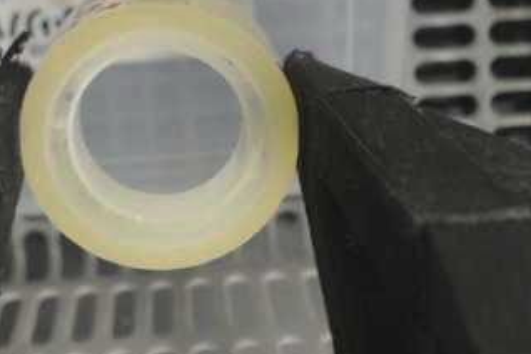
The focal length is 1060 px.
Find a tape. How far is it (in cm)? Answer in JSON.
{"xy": [152, 19], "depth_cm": 14.8}
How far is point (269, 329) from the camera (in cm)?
36.1
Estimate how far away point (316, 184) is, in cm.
14.3
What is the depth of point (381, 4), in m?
0.330
